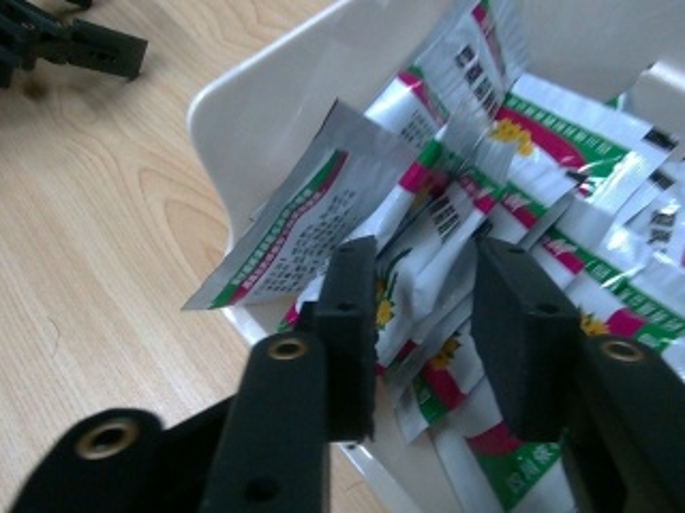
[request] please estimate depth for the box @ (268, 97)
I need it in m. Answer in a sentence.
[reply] I'd estimate 0.126 m.
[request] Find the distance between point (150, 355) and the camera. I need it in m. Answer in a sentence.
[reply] It's about 0.203 m away.
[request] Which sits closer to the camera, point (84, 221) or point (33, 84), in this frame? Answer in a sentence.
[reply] Point (84, 221) is in front.
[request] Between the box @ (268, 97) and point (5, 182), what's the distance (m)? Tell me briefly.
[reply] Best guess: 0.212 m.
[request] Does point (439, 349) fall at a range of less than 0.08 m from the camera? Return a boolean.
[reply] false
